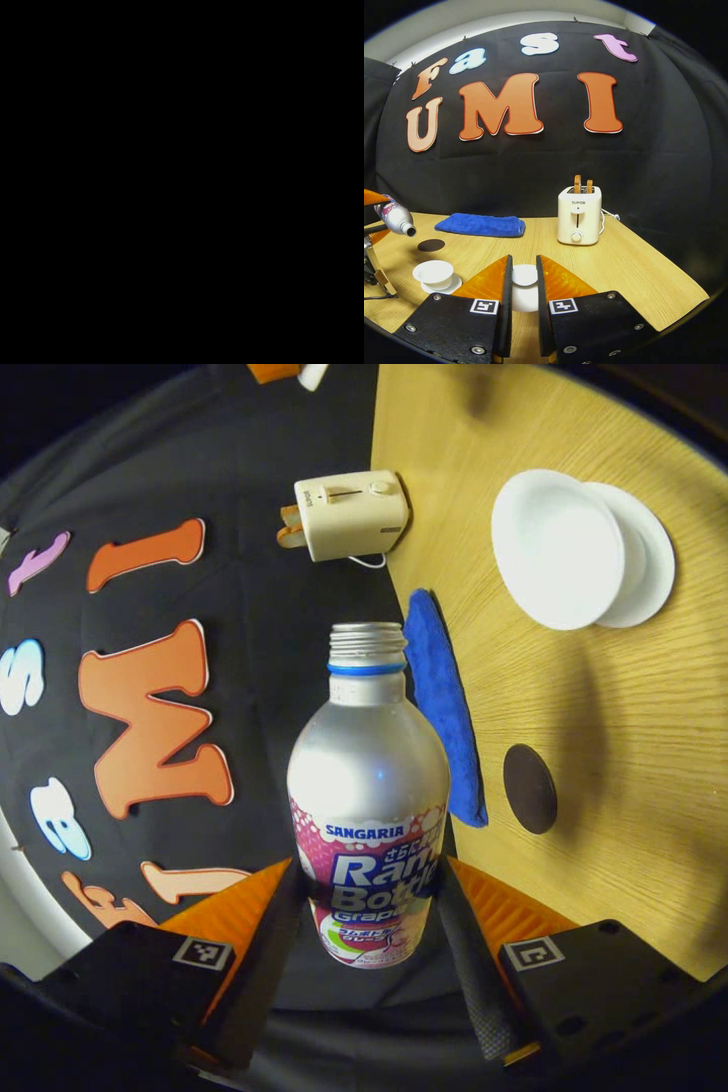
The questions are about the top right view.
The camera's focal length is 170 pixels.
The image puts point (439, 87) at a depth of 0.594 meters.
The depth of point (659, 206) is 0.545 meters.
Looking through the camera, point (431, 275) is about 0.184 meters away.
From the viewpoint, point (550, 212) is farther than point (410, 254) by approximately 0.356 meters.
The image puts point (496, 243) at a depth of 0.452 meters.
